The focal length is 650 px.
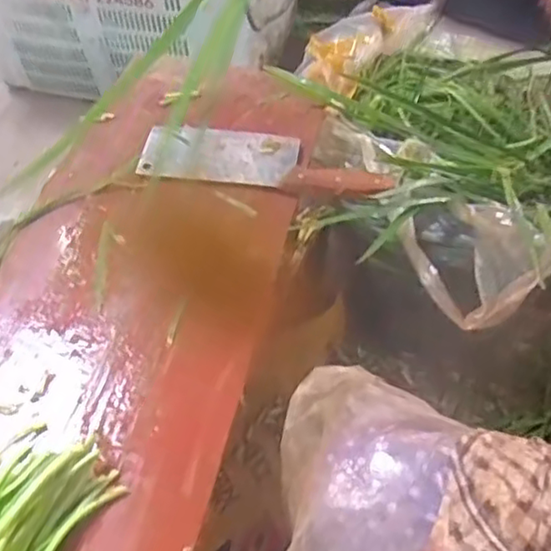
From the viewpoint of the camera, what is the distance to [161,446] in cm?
52.4

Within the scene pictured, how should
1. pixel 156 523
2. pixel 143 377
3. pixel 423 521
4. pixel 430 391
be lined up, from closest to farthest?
pixel 423 521 → pixel 156 523 → pixel 143 377 → pixel 430 391

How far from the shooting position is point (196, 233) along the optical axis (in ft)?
2.196

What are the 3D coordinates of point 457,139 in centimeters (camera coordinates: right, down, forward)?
(24.3, -18.2, 87.1)

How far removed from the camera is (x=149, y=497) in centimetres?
50.4

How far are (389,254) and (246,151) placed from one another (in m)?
0.222

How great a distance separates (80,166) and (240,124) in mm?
192

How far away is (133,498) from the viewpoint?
50.2cm

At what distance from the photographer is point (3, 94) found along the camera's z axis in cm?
142.5

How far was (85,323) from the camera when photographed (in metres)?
0.595

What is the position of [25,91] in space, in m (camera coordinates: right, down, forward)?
(-0.565, -0.416, 1.428)

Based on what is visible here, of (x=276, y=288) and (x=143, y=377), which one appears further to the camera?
(x=276, y=288)

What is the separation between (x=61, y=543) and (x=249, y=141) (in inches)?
17.56

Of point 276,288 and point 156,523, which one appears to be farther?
point 276,288

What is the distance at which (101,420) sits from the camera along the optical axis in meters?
0.538

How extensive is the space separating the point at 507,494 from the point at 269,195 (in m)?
0.402

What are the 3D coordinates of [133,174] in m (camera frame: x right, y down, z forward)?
(-0.155, -0.110, 0.703)

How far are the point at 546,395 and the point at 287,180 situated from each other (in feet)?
1.688

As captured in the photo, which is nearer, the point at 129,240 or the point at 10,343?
the point at 10,343

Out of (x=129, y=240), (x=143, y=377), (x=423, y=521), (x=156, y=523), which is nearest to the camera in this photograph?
(x=423, y=521)

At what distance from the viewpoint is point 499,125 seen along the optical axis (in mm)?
879

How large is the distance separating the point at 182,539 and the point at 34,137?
109.1 cm

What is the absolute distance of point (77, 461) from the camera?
48.6cm
